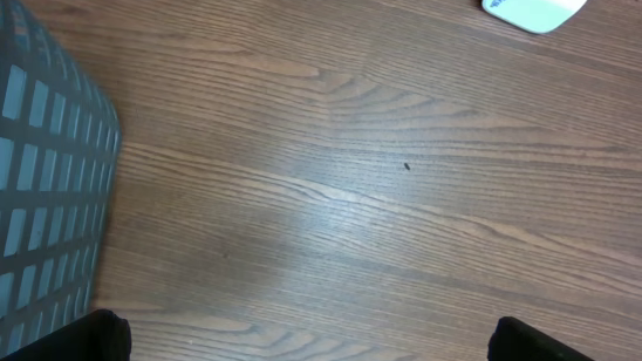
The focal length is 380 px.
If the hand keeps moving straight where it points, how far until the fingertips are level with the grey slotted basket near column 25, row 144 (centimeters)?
13.0 centimeters

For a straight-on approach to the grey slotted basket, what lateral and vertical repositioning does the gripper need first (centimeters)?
Left 15.6 centimeters and up 0.7 centimeters

